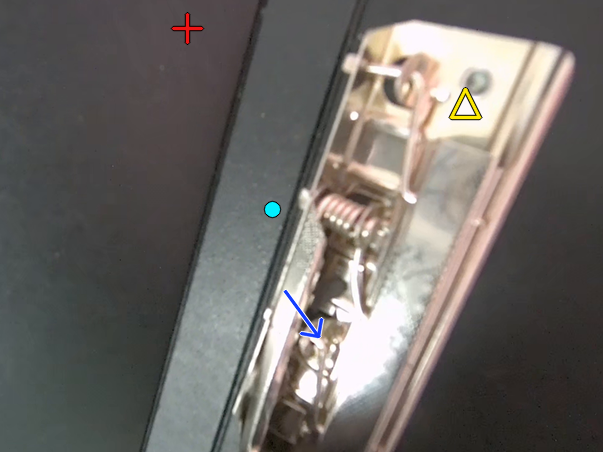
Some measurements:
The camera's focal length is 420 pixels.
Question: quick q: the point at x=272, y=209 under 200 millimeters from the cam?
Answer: Yes.

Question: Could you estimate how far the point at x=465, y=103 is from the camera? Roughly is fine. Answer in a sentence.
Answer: The point at x=465, y=103 appears at a camera distance of 75 millimeters.

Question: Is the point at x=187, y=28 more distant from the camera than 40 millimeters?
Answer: Yes.

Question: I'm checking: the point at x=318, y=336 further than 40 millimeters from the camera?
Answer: Yes.

